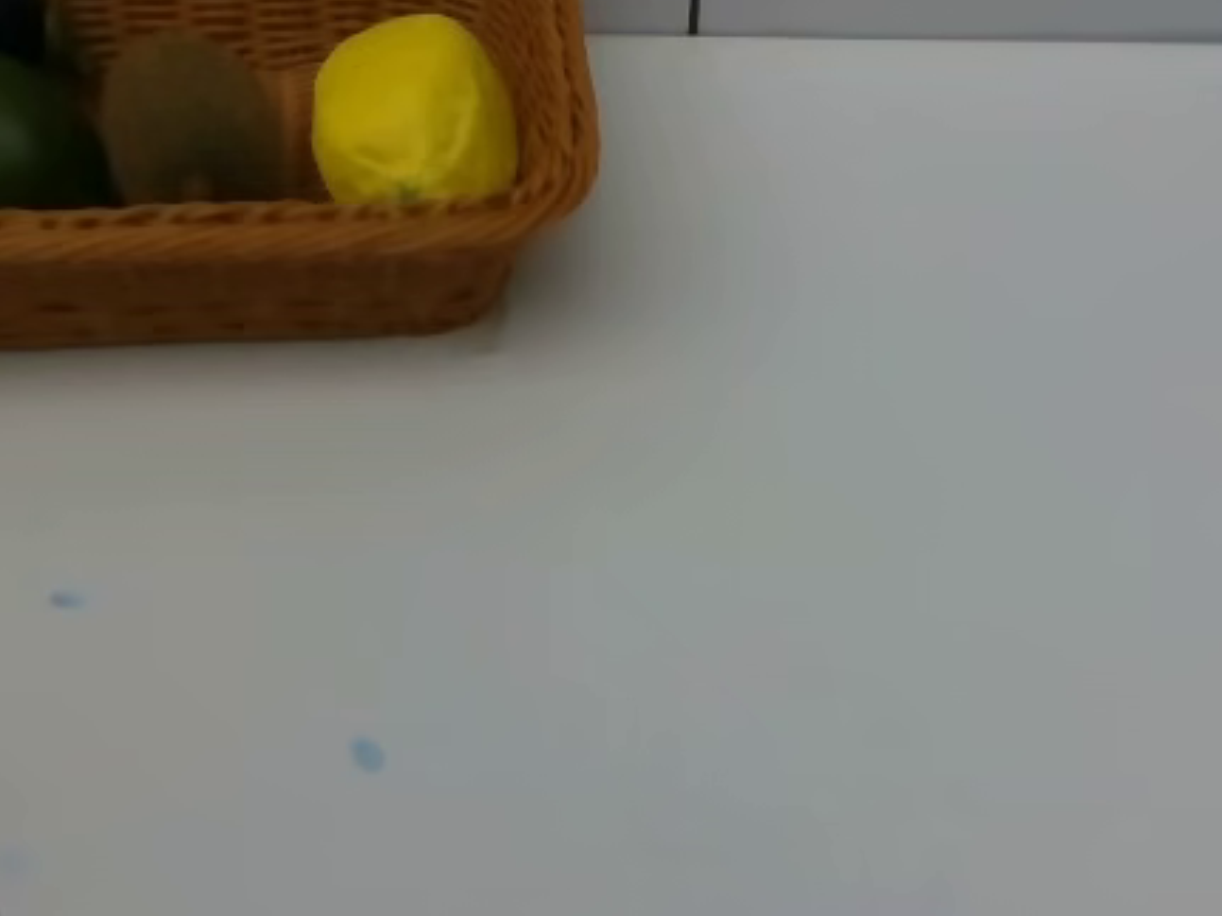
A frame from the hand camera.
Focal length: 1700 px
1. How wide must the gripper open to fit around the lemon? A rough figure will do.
about 0.05 metres
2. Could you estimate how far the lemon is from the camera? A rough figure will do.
about 0.46 metres
